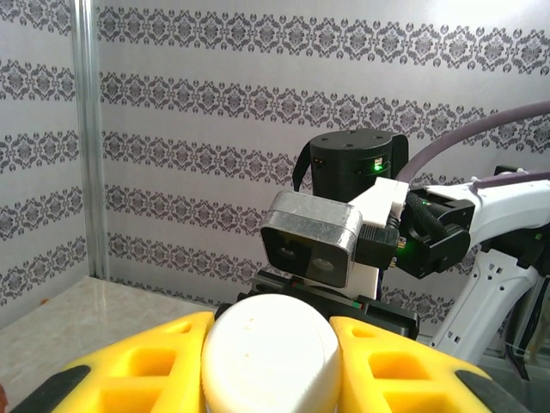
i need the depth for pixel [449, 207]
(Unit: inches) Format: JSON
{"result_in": 11.2}
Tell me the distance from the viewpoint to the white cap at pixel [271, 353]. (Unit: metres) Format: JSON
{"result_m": 0.070}
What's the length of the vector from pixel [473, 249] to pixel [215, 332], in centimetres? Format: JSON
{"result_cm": 73.5}
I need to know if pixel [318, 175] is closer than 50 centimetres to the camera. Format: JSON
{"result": true}
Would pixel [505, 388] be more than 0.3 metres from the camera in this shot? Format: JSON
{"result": true}
